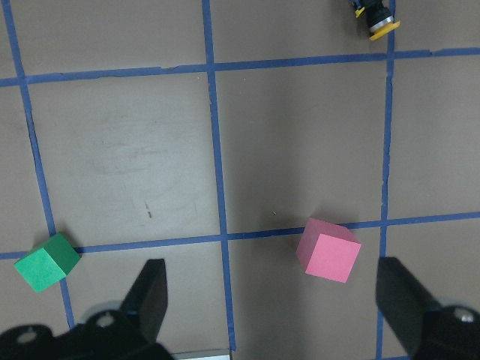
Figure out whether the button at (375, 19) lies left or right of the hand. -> right
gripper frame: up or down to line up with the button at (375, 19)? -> up
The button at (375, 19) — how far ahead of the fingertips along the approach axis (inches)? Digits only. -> 12.3
